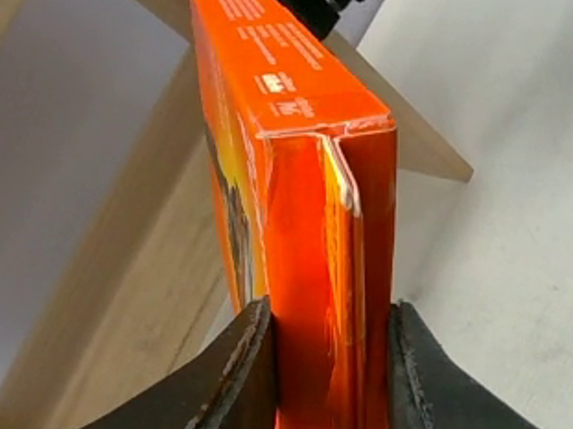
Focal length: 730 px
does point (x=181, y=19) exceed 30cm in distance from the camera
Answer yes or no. Yes
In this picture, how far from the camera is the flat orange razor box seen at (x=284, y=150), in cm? Around 12.0cm
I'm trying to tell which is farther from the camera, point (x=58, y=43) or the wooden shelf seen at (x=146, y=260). Point (x=58, y=43)
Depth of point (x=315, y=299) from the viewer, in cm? Around 13.0cm
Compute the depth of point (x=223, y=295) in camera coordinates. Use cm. Around 50.2cm
